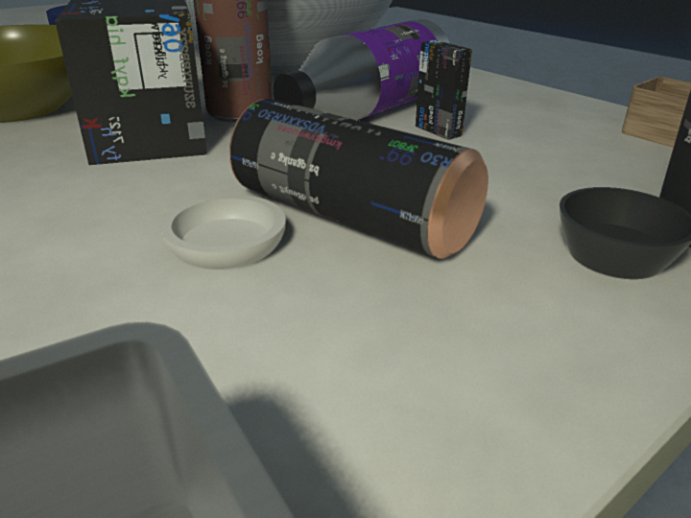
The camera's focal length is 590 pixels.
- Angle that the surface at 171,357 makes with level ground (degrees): 0
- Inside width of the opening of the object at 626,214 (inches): 2.2
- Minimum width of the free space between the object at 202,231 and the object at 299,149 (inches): 0.3
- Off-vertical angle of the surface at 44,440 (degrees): 0
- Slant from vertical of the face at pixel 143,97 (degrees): 0
